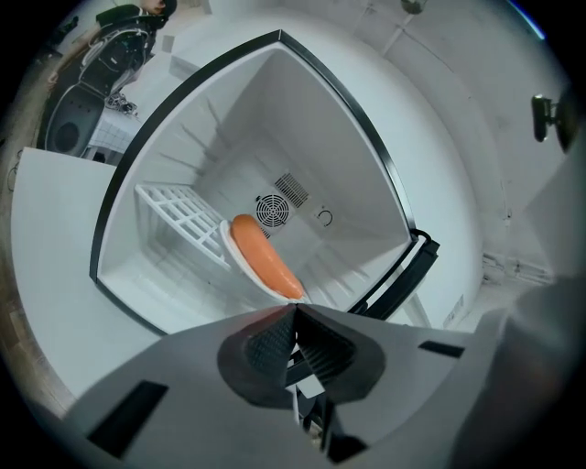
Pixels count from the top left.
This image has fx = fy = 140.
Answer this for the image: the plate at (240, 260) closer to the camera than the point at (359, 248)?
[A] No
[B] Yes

B

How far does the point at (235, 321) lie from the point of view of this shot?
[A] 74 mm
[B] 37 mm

A

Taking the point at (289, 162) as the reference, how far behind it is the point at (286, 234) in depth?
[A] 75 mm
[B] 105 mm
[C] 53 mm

C

